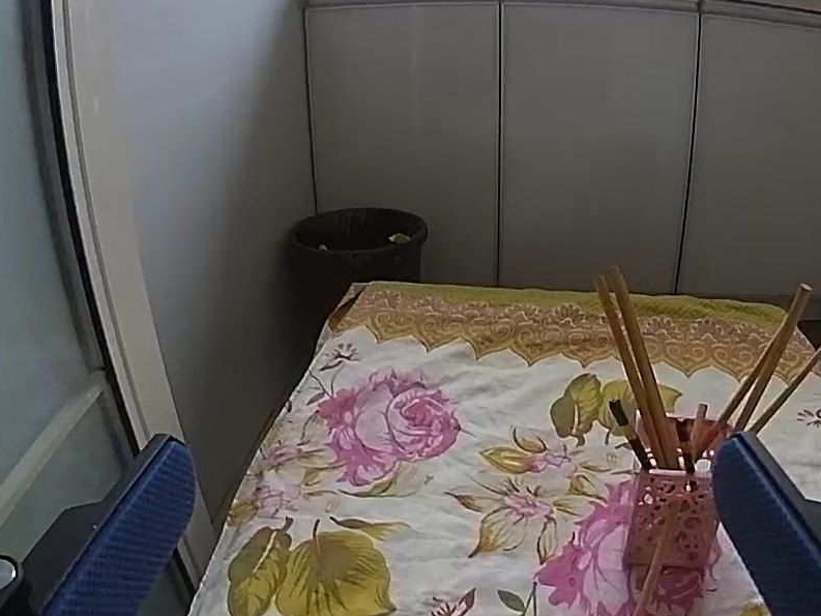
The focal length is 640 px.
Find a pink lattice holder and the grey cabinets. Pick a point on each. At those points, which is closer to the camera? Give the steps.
Pink lattice holder: at (673, 518), depth ≈ 42.1 cm
Grey cabinets: at (593, 135), depth ≈ 125.5 cm
Comparison: 42.1 < 125.5
Answer: pink lattice holder
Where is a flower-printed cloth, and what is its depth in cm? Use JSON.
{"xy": [417, 551], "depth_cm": 46.3}
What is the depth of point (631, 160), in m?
1.27
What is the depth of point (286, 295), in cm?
119.2
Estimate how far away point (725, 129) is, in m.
1.22
